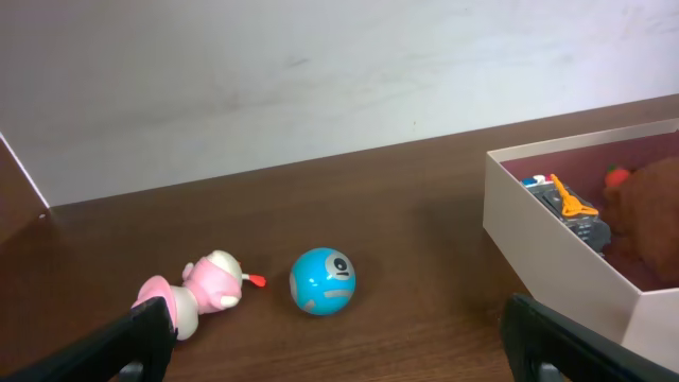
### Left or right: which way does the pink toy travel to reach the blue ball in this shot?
right

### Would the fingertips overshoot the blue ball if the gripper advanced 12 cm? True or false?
false

